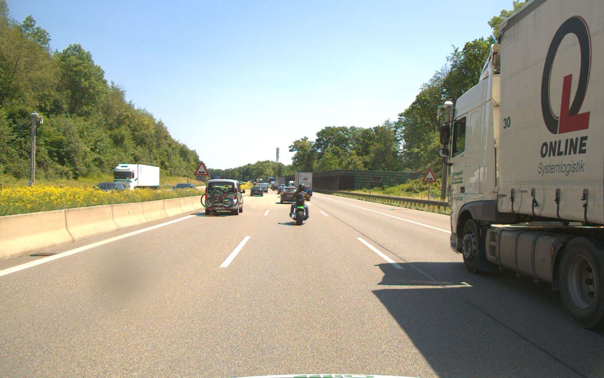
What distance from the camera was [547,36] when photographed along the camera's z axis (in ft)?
21.7

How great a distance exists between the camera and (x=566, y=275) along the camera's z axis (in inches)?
248

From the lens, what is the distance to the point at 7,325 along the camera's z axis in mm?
5473

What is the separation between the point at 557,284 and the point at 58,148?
79879 mm

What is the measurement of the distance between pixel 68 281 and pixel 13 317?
2.36 m

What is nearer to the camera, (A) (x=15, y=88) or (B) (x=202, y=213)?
(B) (x=202, y=213)

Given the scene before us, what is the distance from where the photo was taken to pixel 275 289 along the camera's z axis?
25.4ft

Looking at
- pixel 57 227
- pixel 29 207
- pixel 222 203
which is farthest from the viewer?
pixel 222 203

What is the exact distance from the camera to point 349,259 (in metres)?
11.1

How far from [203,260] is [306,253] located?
2.54m

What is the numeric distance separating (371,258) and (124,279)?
5.32 m

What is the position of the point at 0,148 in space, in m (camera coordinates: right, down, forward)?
(-36.51, -4.25, 60.43)

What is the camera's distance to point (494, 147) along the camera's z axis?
845 cm

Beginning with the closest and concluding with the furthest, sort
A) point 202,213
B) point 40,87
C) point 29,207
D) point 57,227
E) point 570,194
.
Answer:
point 570,194, point 29,207, point 57,227, point 202,213, point 40,87

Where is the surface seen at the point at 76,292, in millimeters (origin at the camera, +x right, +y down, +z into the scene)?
(-3381, 1482, 7442)

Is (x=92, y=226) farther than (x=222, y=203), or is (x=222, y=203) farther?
(x=222, y=203)

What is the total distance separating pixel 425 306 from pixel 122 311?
12.7 ft

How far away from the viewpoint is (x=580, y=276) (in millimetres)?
5973

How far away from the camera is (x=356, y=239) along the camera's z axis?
50.0 ft

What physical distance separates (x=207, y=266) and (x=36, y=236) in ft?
15.0

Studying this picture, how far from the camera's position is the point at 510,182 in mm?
7852

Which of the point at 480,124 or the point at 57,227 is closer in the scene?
the point at 480,124

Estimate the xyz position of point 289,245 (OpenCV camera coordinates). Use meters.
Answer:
(-0.46, 1.51, 13.41)
